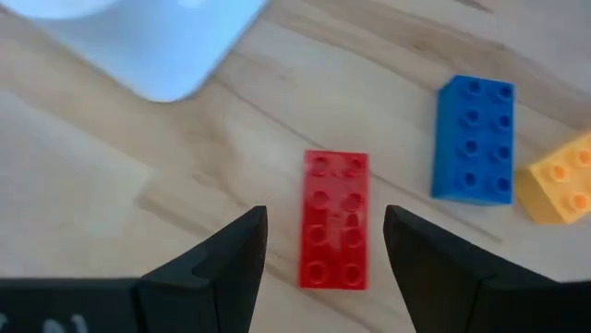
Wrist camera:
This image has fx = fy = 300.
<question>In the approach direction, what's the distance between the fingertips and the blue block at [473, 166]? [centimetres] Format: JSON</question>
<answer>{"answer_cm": 4.1}</answer>
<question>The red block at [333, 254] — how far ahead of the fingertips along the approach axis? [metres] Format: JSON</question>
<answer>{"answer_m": 0.017}</answer>
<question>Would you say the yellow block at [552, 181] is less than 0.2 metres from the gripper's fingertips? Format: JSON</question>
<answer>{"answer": true}</answer>
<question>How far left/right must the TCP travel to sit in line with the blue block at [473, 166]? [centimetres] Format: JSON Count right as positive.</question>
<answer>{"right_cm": 7.4}</answer>
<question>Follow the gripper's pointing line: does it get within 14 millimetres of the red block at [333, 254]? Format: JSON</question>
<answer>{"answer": false}</answer>
